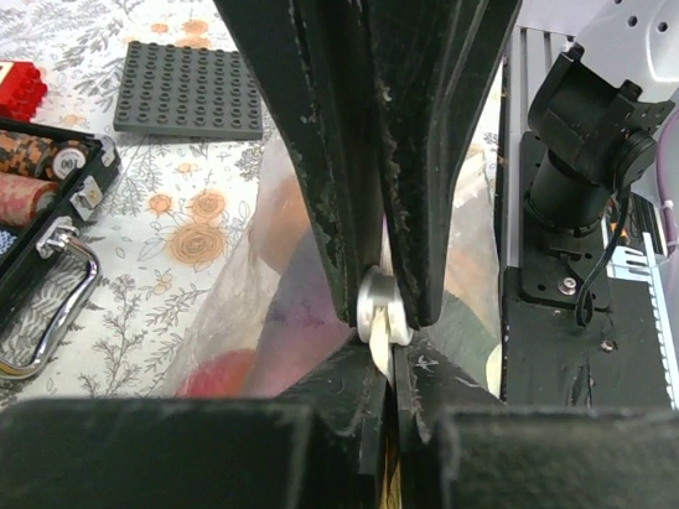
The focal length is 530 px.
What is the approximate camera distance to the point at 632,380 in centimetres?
35.9

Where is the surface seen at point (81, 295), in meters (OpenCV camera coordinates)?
(-0.182, 0.029, 0.401)

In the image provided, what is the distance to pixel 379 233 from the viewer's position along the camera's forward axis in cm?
10.3

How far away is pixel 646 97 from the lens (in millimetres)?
310

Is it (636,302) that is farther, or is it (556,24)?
(556,24)

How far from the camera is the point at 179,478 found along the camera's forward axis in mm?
32

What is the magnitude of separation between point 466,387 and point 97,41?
64.8cm

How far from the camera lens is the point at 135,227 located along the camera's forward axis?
1.473ft

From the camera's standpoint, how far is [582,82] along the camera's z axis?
0.336 meters

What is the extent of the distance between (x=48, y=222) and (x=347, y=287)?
0.366 metres

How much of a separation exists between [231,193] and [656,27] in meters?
0.342

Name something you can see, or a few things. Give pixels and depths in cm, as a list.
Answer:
- grey baseplate [193, 92]: 52.4 cm
- small white slider [381, 308]: 10.4 cm

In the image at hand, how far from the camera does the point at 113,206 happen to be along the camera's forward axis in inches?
18.21

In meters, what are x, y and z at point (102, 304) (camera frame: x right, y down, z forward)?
(-0.169, 0.036, 0.405)

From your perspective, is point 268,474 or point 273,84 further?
point 273,84

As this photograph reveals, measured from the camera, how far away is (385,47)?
7.2 cm

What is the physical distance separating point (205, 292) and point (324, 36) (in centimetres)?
35.5

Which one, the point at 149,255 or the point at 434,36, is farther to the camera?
the point at 149,255
